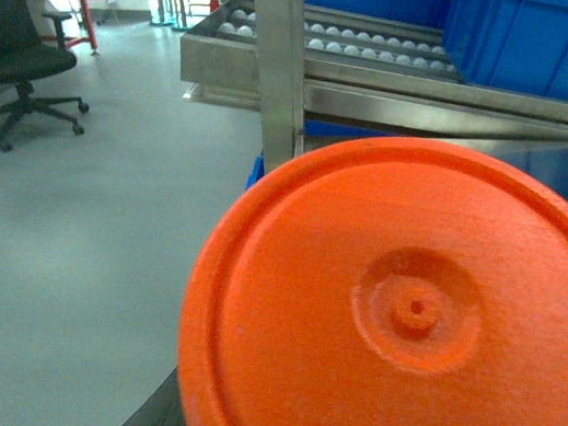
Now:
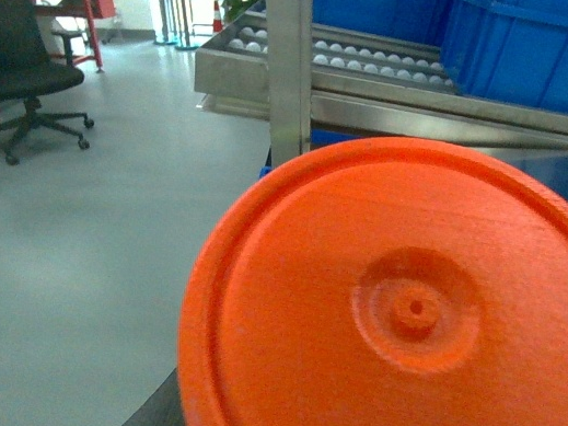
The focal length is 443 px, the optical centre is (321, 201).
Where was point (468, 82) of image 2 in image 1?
[472, 68]
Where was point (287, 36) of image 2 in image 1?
[276, 22]
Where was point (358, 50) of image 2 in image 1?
[356, 34]
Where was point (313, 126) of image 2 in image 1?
[307, 117]
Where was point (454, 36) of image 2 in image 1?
[457, 19]
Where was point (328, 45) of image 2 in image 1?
[325, 28]
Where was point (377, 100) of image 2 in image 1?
[374, 89]
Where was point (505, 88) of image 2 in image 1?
[510, 75]
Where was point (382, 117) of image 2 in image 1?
[380, 108]
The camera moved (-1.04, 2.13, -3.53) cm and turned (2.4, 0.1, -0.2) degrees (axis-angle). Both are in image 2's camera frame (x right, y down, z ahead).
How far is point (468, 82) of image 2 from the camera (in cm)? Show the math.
Match in image 1: (472, 68)
Lens distortion: small
Without the rotation = (472, 68) rotated by (-2.4, -0.1, 0.2) degrees = (470, 89)
Disparity in y = 89 - 82 = 7 px, too small to triangulate
Depth ≈ 81.2 cm
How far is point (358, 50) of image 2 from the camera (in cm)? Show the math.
Match in image 1: (356, 34)
Lens distortion: small
Without the rotation = (356, 34) rotated by (-2.4, -0.1, 0.2) degrees = (355, 55)
Disparity in y = 55 - 50 = 5 px, too small to triangulate
Depth ≈ 111.2 cm
